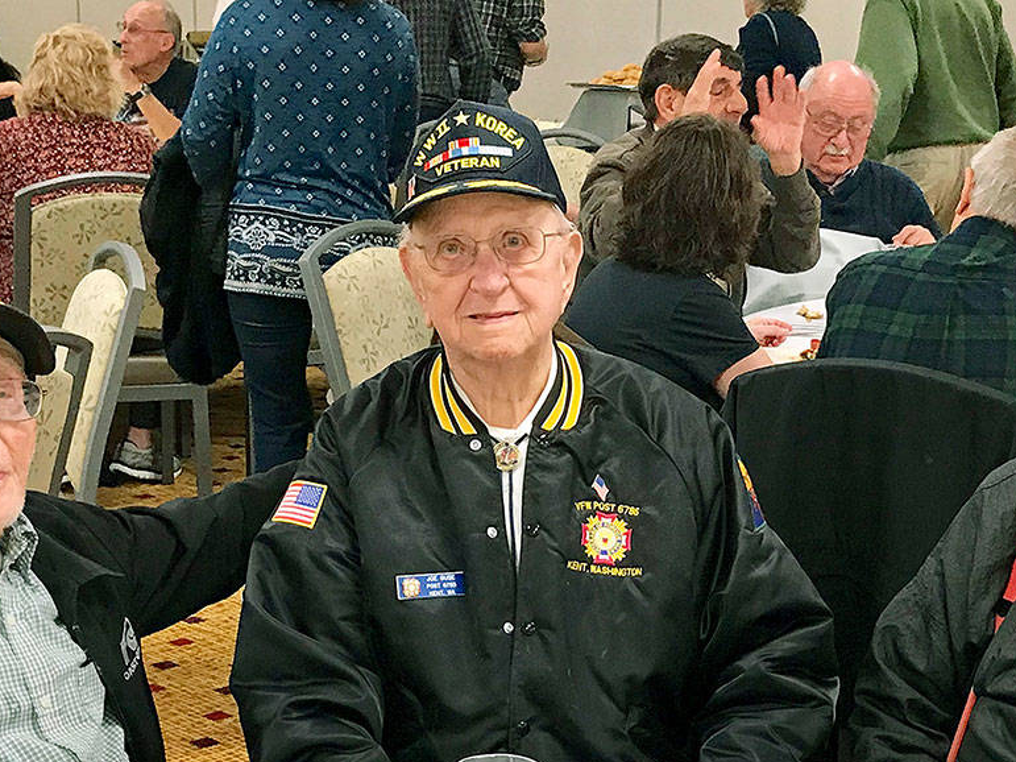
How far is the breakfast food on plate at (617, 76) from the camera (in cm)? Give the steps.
Opposite edges: (587, 82), (638, 82)
Actual size ≈ 28.3 cm
Size in pixels = 638 - 587 = 51 px
Focal length ≈ 1670 px
Distance from the camera = focal length · actual size / size in pixels = 1670 · 28.3 / 51 = 926.7 cm
